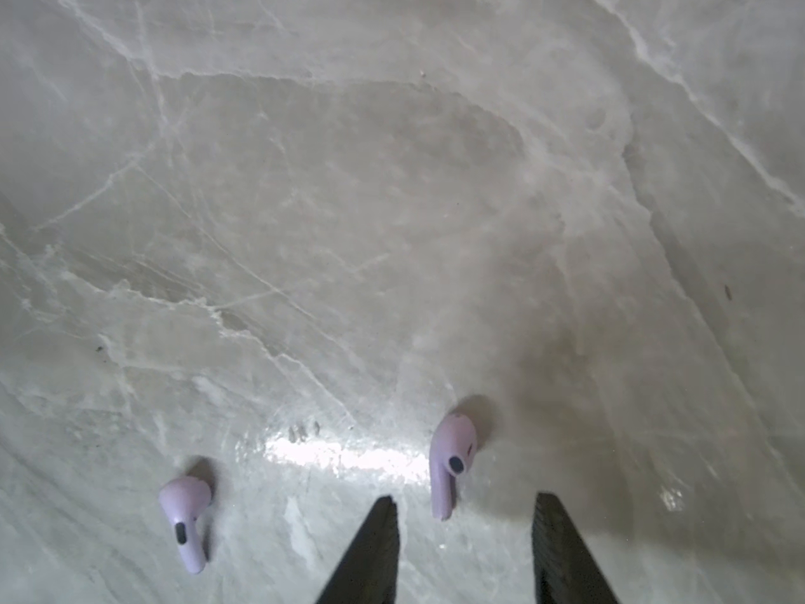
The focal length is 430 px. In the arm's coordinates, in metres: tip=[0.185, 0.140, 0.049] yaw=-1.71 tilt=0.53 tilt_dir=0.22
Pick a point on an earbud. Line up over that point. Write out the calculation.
Earbud: pixel (453, 444)
Going straight down, the gripper lands at: (485, 452)
Gap right in the image ≈ -0.009 m
Gap up in the image ≈ 0.004 m
Image right, in the arm's axes = (cos(yaw), sin(yaw)) = (cos(-1.71), sin(-1.71)) = (-0.139, -0.990)
Image up, in the arm's axes = (-sin(yaw), cos(yaw)) = (0.990, -0.139)
Move = gap right · image right + gap up · image up = -0.009 · (-0.139, -0.990) + 0.004 · (0.990, -0.139) = (0.005, 0.008) m
New position = tip + move = (0.185, 0.140) + (0.005, 0.008) = (0.190, 0.148) m
Length of the move = √(0.005² + 0.008²) = 0.009 m
Lined up to begin with (within 0.02 m)? 0.009 < 0.02, so yes
